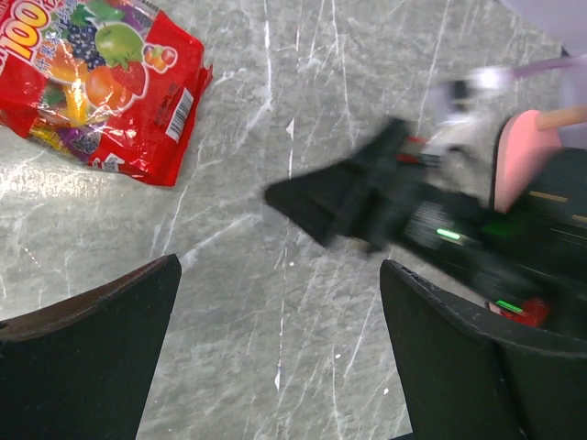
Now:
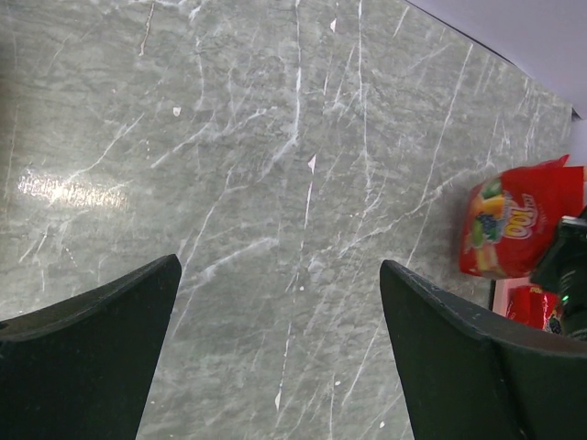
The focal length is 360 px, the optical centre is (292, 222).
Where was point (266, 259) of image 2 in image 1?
[250, 237]
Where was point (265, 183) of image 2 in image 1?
[241, 155]
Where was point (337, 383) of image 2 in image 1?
[338, 356]
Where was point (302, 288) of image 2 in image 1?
[292, 263]
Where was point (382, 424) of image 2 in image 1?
[385, 391]
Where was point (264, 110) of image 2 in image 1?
[232, 73]
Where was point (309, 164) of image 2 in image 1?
[287, 130]
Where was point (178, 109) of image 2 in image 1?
hidden
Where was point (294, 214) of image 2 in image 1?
hidden
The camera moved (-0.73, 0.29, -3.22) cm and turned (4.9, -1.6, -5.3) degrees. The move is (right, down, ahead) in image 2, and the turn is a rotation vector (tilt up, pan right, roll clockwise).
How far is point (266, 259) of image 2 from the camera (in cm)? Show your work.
In image 1: (250, 237)
Lens distortion: small
With the camera's turn undone = (250, 237) rotated by (-4.9, 1.6, 5.3) degrees = (257, 264)
Shift in x = 257 − 266 = -9 px, too small to triangulate
Estimated depth ≈ 43.9 cm
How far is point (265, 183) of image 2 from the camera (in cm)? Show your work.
In image 1: (241, 155)
Lens distortion: small
With the camera's turn undone = (241, 155) rotated by (-4.9, 1.6, 5.3) degrees = (257, 183)
Shift in x = 257 − 265 = -8 px, too small to triangulate
Estimated depth ≈ 44.1 cm
